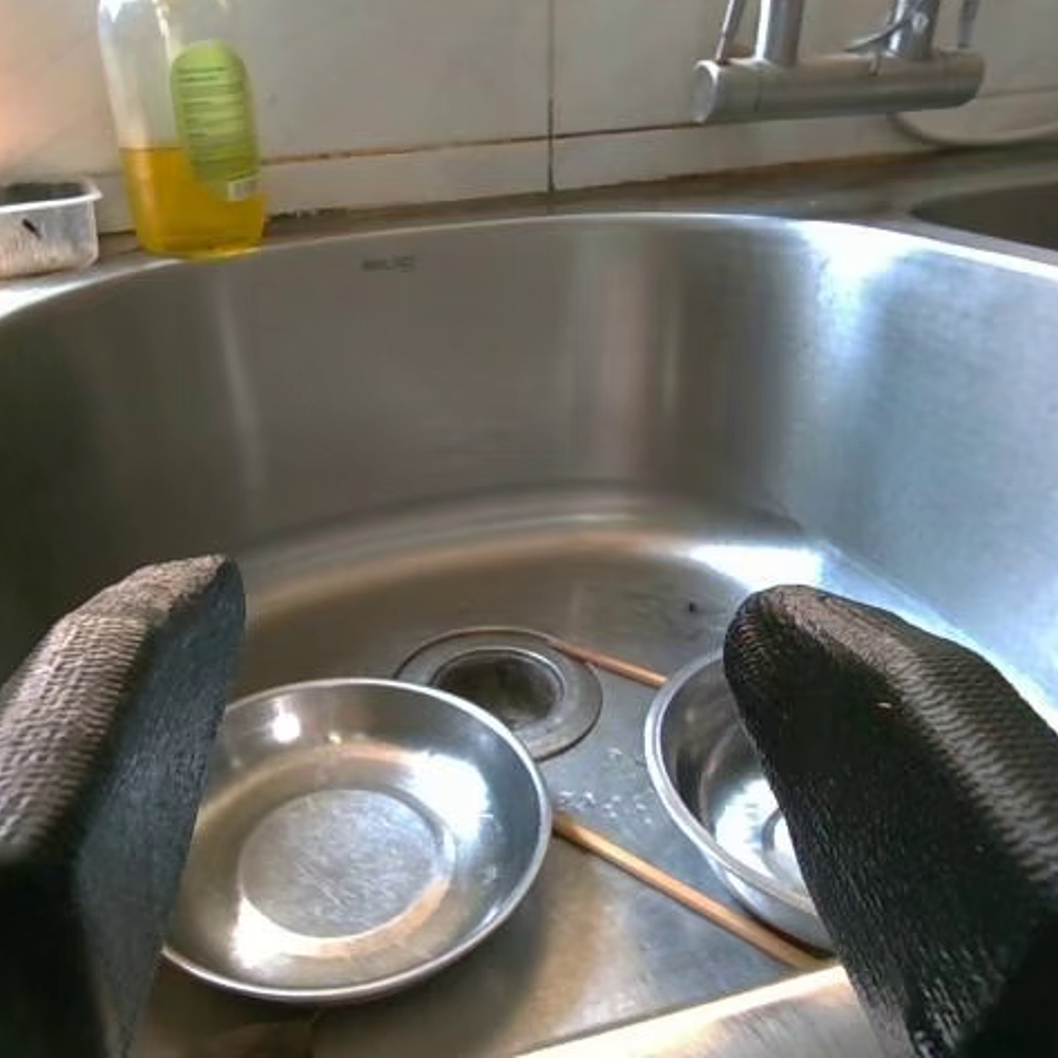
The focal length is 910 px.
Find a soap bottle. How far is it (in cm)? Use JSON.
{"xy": [177, 77], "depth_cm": 41.9}
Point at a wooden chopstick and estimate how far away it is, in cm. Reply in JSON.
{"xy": [746, 929], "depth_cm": 32.9}
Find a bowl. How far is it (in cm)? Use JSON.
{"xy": [373, 824], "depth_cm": 37.8}
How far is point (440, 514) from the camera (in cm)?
55.3
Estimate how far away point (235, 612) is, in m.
0.10
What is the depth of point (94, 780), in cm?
6.1
